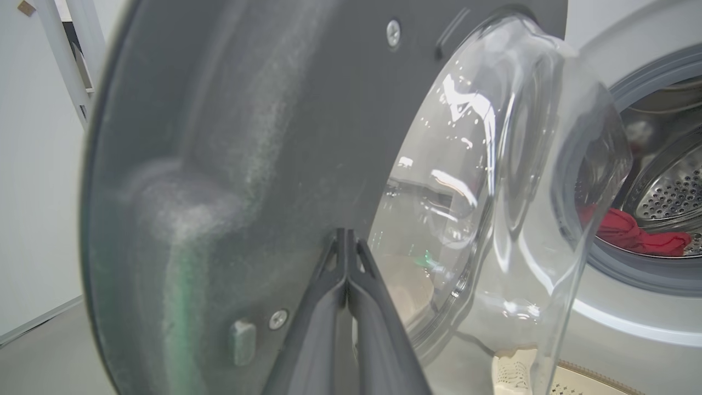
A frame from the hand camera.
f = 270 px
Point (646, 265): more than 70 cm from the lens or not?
no
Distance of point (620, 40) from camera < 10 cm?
no
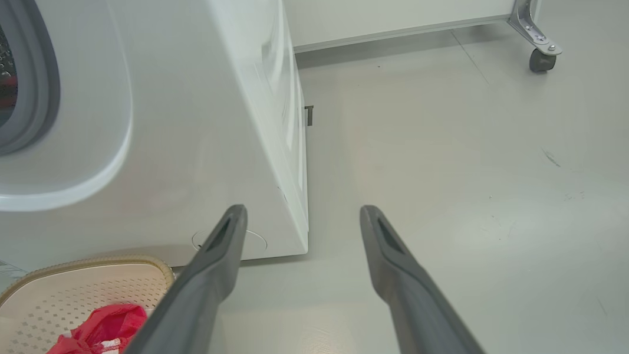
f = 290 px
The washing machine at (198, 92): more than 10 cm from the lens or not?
yes
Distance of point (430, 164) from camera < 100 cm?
yes
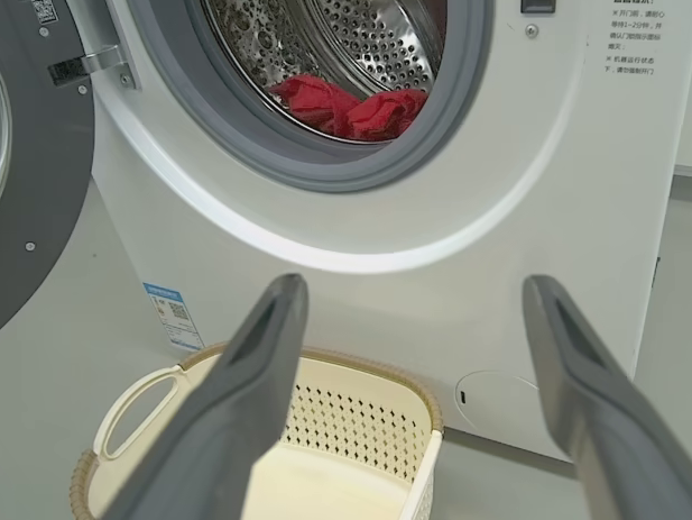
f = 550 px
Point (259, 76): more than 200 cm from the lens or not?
no
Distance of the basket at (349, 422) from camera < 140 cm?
yes
